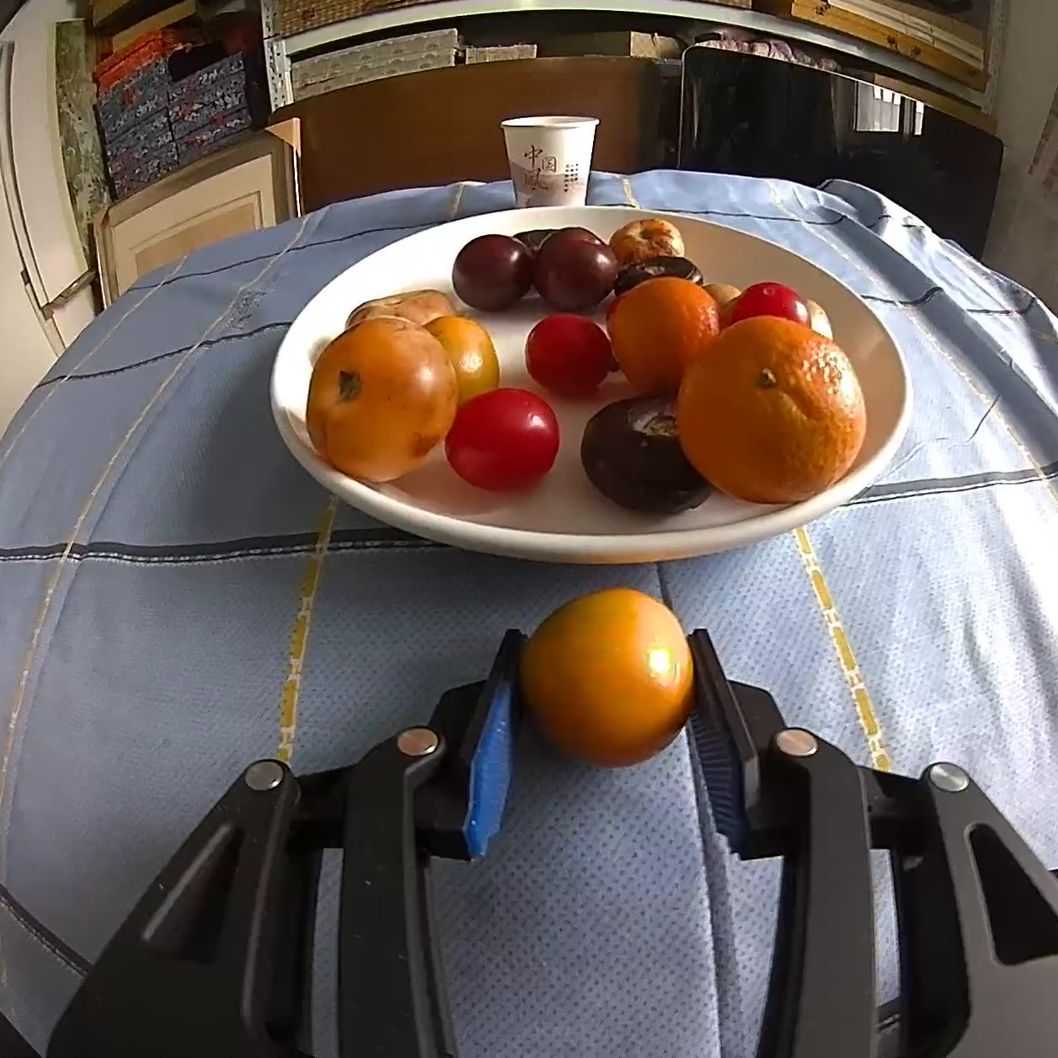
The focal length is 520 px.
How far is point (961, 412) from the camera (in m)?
0.220
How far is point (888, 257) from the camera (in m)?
0.338
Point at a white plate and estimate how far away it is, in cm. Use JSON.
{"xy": [878, 358], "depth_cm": 18.5}
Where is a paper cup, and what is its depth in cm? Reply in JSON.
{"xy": [548, 160], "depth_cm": 31.1}
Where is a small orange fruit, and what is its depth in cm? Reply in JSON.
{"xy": [607, 675], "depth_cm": 9.6}
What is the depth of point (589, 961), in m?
0.084
